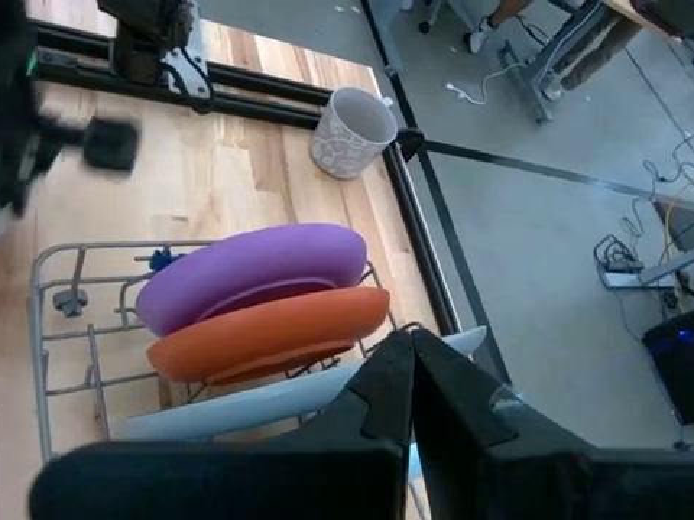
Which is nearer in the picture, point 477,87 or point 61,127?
point 61,127

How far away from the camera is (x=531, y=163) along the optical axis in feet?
8.159

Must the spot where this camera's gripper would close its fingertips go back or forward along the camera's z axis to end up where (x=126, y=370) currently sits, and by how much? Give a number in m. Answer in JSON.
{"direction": "forward", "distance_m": 0.324}

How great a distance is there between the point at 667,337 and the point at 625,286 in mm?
309

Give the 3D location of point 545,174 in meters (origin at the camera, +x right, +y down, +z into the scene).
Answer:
(1.092, -0.471, 2.514)

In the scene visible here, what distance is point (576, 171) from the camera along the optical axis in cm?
269.0

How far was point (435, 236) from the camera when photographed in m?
1.873

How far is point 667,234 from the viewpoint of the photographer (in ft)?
9.257

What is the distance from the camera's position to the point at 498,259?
198.0 cm

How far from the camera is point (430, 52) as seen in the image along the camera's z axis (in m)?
2.553

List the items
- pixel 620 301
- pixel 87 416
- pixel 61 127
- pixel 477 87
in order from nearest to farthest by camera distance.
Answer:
1. pixel 61 127
2. pixel 87 416
3. pixel 620 301
4. pixel 477 87

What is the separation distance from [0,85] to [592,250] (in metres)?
2.552

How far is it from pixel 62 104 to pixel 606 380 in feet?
6.933

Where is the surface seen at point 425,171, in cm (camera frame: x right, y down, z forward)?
(35.0, -39.2, 205.0)

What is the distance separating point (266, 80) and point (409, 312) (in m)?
0.392

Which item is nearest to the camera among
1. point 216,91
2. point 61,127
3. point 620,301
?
point 61,127

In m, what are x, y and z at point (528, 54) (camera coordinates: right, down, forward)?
(1.244, -1.410, 3.136)

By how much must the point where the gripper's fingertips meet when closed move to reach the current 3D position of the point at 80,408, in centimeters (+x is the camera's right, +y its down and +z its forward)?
(-24.2, 10.8, 29.5)

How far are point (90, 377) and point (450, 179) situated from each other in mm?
1878

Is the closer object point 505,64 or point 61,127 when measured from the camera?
point 61,127

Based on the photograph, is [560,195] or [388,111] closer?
[388,111]

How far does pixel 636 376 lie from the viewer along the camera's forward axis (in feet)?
6.682

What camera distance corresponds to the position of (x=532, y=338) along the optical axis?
1845 mm

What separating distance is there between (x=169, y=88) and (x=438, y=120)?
1887mm

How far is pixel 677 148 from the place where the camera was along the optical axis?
3.640 m

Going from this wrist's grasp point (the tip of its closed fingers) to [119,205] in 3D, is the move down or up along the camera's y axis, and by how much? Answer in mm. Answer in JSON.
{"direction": "up", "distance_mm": 77}

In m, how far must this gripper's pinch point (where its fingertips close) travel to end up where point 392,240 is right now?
0.561
